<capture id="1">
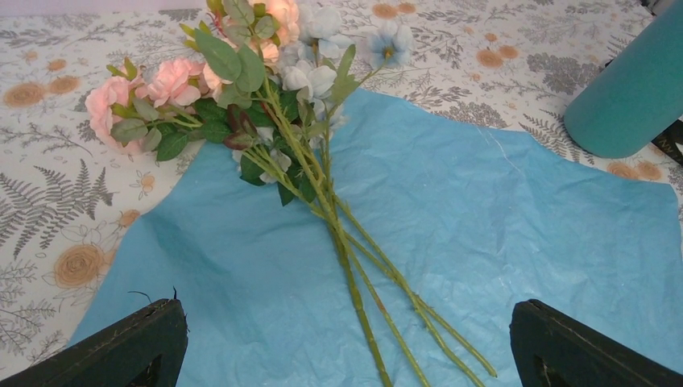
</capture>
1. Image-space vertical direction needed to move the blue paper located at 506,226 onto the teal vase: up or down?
up
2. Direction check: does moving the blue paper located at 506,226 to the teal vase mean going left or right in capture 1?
right
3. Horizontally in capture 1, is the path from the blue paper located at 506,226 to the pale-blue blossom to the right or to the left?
left
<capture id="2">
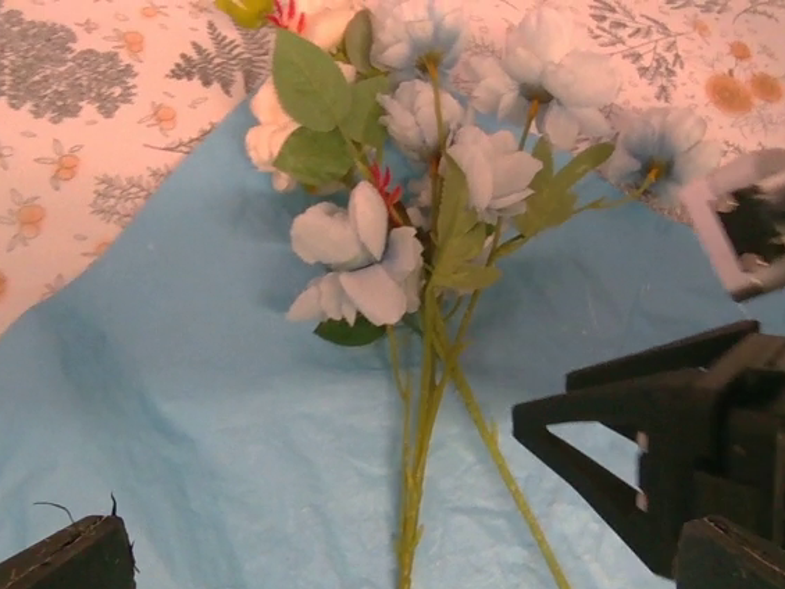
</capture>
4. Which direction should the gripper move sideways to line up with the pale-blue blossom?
right
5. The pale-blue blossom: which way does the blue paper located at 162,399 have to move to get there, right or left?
right
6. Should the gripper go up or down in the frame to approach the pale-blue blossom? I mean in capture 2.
up
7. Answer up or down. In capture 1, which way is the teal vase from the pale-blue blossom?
down
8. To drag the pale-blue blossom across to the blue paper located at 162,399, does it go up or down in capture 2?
down
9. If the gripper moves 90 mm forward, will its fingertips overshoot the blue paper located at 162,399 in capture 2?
nope
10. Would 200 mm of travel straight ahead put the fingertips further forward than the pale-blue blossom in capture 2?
nope
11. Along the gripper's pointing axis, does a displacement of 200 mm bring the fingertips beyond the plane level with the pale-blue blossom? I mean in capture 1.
nope
